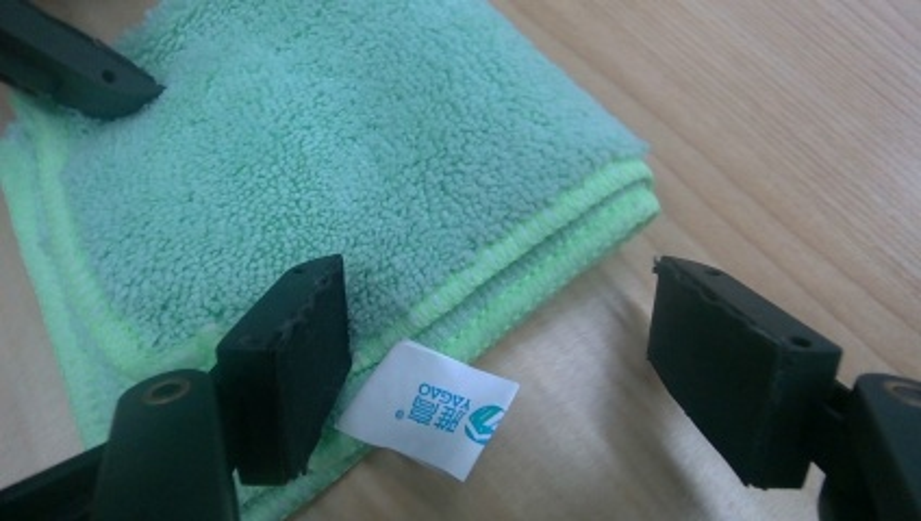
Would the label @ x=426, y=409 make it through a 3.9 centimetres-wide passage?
yes

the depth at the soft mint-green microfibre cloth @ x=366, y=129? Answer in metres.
0.100

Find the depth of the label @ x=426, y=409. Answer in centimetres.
9.9

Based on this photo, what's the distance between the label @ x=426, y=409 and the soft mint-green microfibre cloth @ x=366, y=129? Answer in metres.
0.061

